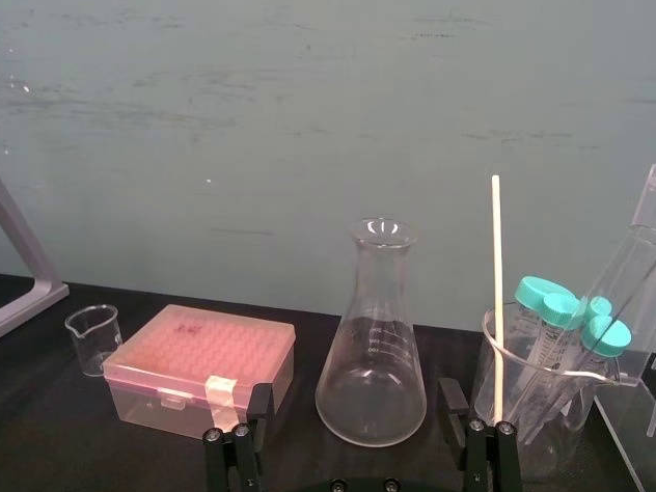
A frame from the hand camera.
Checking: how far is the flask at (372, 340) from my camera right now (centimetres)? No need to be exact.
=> 27 cm
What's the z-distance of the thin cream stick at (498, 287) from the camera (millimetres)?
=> 269 mm
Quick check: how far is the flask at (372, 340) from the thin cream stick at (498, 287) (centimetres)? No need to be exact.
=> 9 cm
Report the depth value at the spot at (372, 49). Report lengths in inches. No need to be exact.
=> 22 in
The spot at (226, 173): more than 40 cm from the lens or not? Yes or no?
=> yes
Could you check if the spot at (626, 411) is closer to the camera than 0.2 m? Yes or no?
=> no
